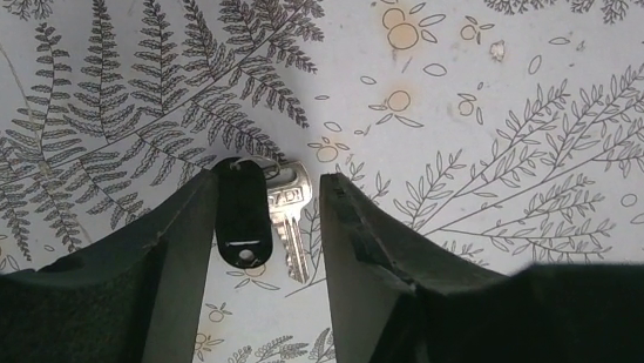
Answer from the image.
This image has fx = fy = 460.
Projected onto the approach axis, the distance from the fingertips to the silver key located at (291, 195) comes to 12 millimeters.
